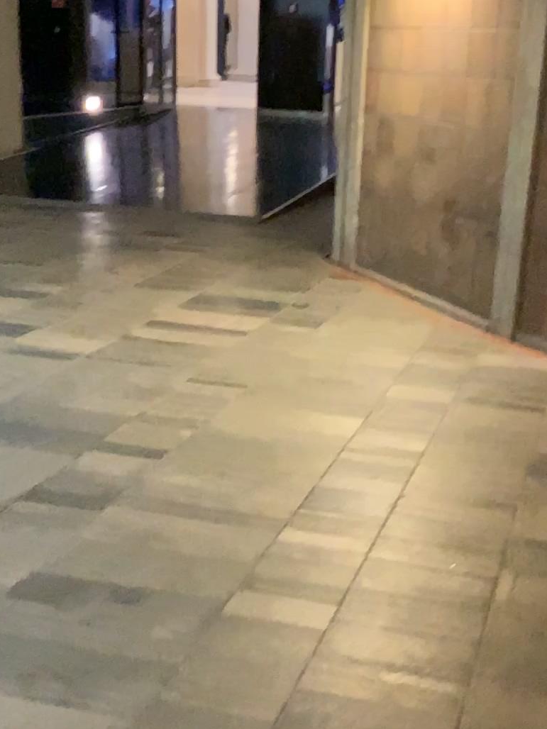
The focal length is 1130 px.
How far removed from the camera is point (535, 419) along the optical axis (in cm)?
491

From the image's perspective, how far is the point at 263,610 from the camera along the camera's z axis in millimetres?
3154

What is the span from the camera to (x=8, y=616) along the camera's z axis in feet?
10.1

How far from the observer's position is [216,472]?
4137mm

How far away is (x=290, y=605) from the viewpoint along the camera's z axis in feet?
10.5

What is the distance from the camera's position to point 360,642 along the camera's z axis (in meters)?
3.01

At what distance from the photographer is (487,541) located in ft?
12.0

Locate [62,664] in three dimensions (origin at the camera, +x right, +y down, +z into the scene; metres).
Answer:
(-0.53, 0.76, 2.84)

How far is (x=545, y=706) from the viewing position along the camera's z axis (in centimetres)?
274

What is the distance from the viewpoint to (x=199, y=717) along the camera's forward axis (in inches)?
104
